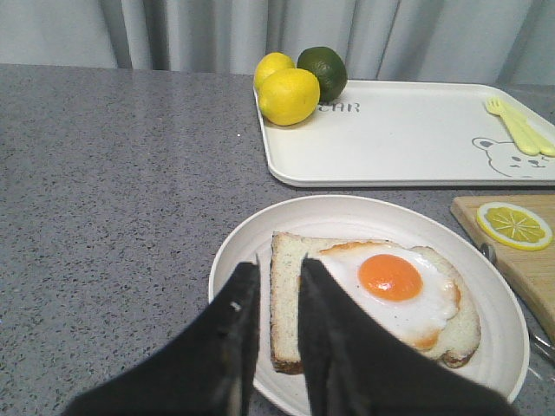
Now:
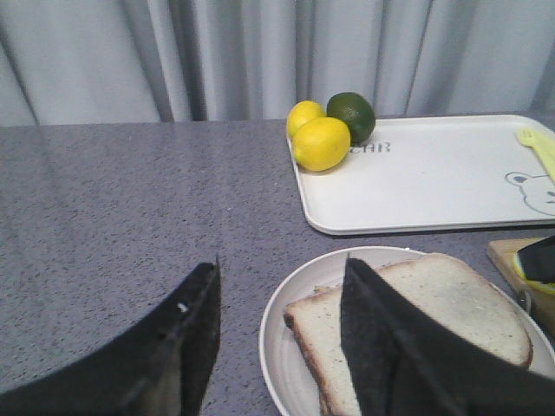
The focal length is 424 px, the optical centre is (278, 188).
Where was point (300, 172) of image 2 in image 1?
[265, 124]
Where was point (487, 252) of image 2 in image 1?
[451, 209]
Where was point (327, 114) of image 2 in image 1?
[297, 67]
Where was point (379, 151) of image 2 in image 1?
[348, 110]
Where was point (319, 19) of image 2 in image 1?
out of view
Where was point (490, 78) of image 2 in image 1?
[462, 48]
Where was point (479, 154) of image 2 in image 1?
[447, 119]
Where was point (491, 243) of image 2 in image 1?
[455, 199]
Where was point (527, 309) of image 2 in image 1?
[490, 263]
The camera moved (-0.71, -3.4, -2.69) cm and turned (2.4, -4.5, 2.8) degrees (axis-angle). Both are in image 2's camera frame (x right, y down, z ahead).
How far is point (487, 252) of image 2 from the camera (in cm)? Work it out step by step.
Same point in image 1: (451, 209)
Lens distortion: small
With the camera's turn undone = (451, 209) rotated by (-2.4, 4.5, -2.8) degrees = (493, 218)
Shift in y = 218 - 252 = -34 px
Pixels from centre = 218 - 188 = 30 px
Depth = (focal length × move down - pixels from centre × move ahead) / shift = (424 × (-3.4) - 30 × (-2.69)) / (-34) = (-1441.6 - (-80.7)) / (-34) = -1360.9 / (-34) = 40.0 cm
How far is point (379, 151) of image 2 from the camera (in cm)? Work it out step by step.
Same point in image 1: (348, 110)
Lens distortion: small
With the camera's turn undone = (348, 110) rotated by (-2.4, 4.5, -2.8) degrees = (379, 123)
Shift in y = 123 - 151 = -28 px
Pixels from centre = 123 - 188 = -65 px
Depth = (focal length × move down - pixels from centre × move ahead) / shift = (424 × (-3.4) - (-65) × (-2.69)) / (-28) = (-1441.6 - 174.85) / (-28) = -1616.45 / (-28) = 57.7 cm
